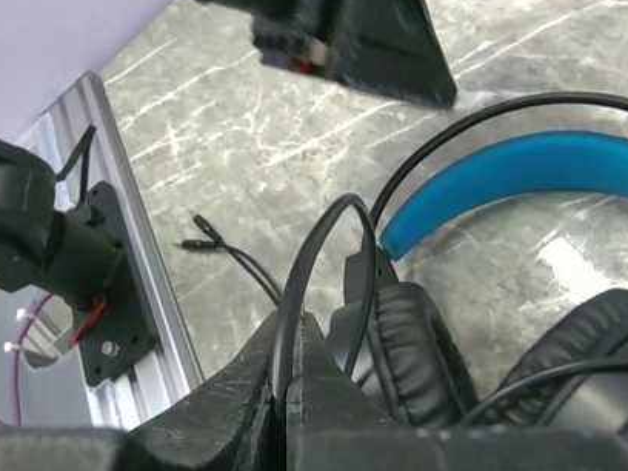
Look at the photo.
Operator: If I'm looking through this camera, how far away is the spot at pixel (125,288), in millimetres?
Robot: In camera coordinates, the spot at pixel (125,288) has a depth of 486 mm.
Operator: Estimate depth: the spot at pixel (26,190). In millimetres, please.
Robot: The spot at pixel (26,190) appears at a camera distance of 418 mm.
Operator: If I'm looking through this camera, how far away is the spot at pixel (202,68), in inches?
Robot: Measured from the camera, the spot at pixel (202,68) is 23.1 in away.
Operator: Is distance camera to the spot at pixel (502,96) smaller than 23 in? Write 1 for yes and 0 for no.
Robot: 1
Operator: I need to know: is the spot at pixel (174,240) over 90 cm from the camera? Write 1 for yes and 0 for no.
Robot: 0
